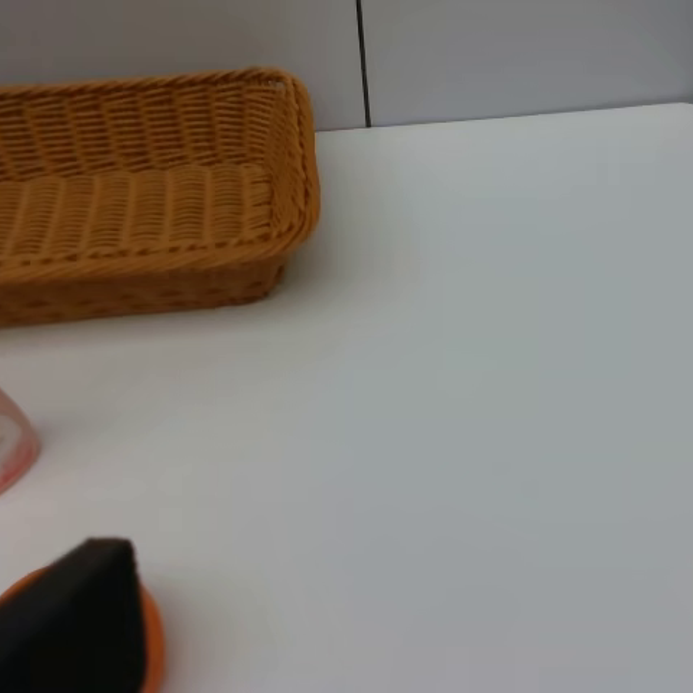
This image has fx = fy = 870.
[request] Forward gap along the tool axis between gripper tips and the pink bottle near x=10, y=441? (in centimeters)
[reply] 29.2
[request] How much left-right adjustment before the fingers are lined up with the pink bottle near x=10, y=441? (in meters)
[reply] 0.221 to the left
